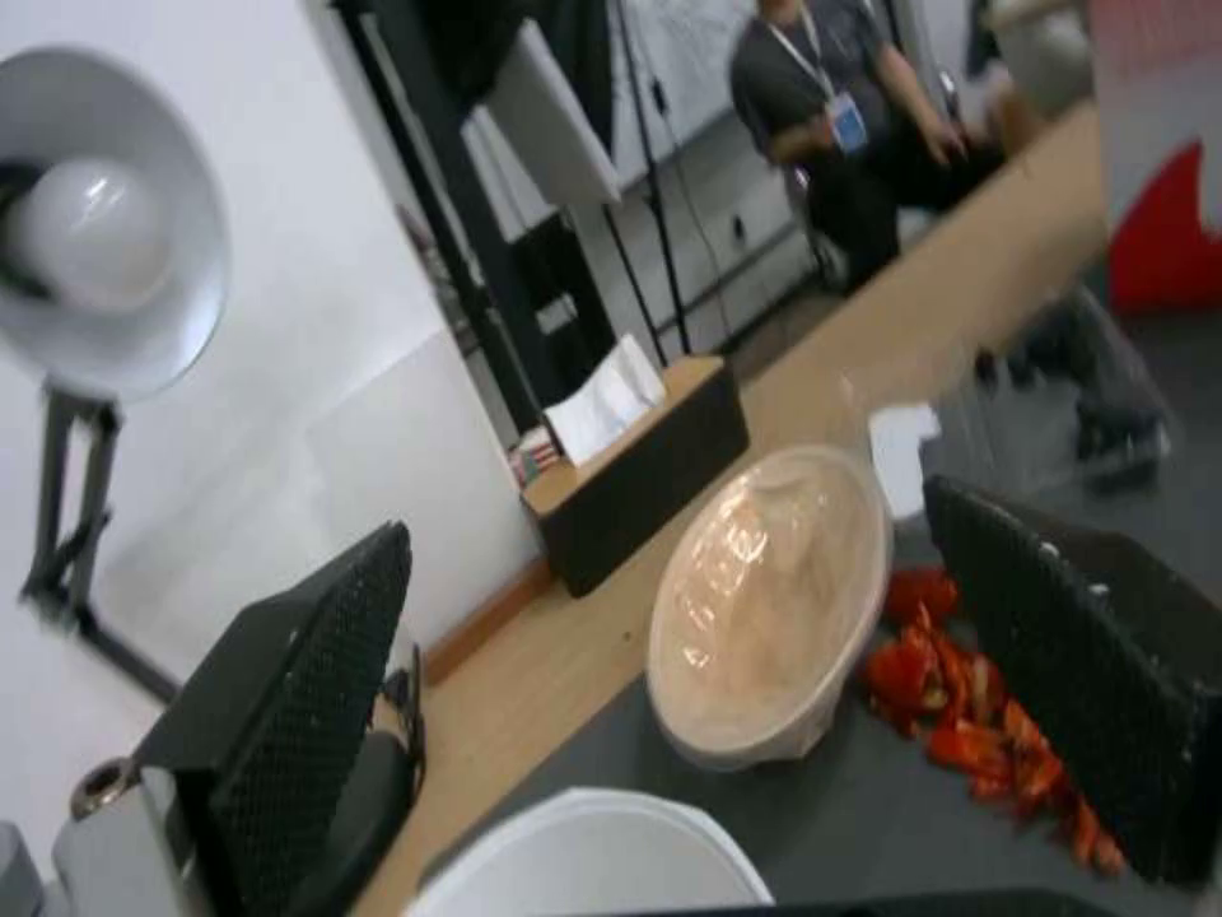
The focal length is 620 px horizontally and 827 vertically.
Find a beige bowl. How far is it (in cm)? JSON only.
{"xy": [770, 613], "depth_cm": 43.4}
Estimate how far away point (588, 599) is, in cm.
61.8
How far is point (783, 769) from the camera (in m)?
0.373
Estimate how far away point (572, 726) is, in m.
0.495
